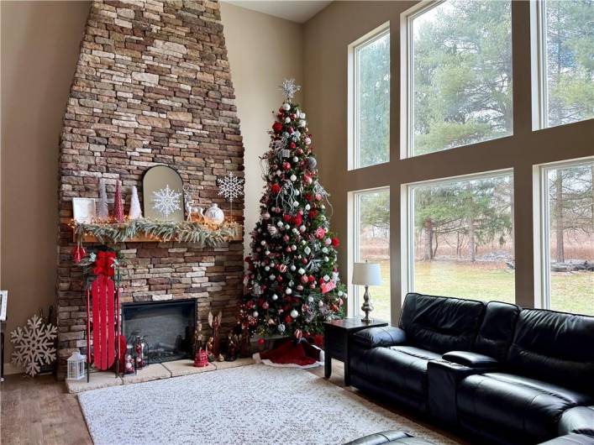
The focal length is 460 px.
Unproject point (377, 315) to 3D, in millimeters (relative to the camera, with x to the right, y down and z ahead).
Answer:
(999, 1150, 5719)

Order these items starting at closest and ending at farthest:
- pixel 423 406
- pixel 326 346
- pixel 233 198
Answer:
1. pixel 423 406
2. pixel 326 346
3. pixel 233 198

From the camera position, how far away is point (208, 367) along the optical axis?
17.0 feet

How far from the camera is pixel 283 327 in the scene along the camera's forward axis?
5.23 metres

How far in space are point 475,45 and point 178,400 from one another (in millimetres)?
4438

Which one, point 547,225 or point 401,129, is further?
point 401,129

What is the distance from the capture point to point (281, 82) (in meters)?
6.90

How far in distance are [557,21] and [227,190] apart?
12.7ft

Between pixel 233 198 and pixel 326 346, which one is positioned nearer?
pixel 326 346

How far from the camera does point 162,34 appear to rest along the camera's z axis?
558 cm

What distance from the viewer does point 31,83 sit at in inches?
207

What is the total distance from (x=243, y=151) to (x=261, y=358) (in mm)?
2618

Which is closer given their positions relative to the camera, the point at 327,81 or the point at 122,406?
the point at 122,406

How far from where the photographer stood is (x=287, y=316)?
5.30m

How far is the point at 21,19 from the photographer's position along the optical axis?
5.21 metres

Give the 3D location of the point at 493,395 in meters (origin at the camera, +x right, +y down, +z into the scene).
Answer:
(1.26, 1.12, 2.97)

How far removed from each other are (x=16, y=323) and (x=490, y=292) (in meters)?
4.99

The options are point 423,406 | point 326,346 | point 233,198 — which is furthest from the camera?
point 233,198

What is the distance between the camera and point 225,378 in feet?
15.8

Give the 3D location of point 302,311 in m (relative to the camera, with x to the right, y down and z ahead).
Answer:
(0.06, 1.02, 5.30)

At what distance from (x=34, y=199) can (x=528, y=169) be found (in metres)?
5.12

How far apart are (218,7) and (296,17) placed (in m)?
1.41

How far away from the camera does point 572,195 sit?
12.4 ft
